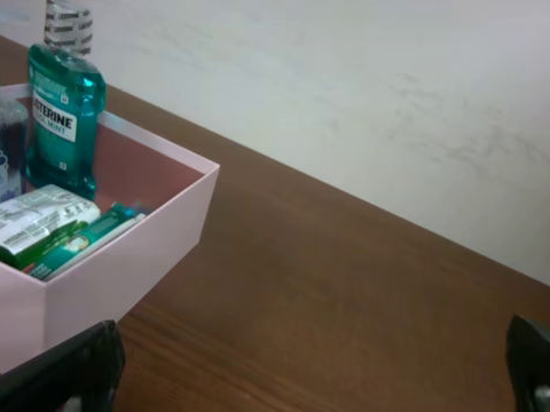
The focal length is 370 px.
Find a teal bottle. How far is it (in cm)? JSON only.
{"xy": [67, 79], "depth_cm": 29.5}
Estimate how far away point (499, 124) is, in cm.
53.7
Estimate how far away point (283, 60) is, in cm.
57.4
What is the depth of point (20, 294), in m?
0.179
